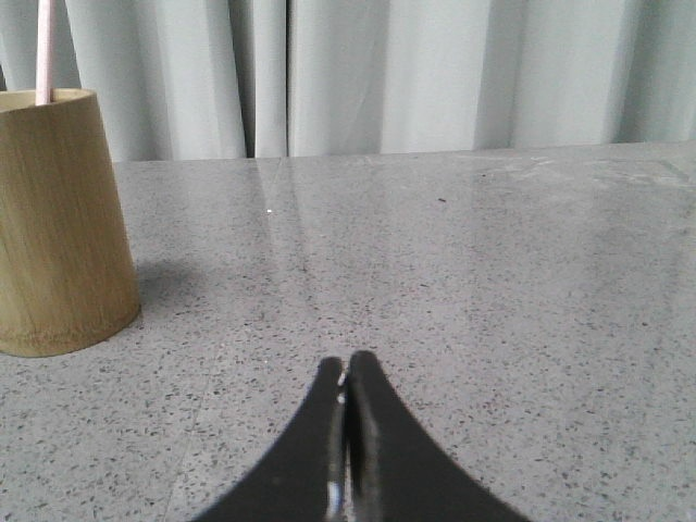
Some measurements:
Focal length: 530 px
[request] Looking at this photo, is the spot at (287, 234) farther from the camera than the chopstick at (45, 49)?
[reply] yes
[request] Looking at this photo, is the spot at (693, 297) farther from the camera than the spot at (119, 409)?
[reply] yes
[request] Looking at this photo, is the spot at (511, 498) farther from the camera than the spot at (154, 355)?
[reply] no
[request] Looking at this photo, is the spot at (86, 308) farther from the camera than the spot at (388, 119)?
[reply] no
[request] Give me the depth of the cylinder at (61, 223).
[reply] Approximately 26.3 centimetres.
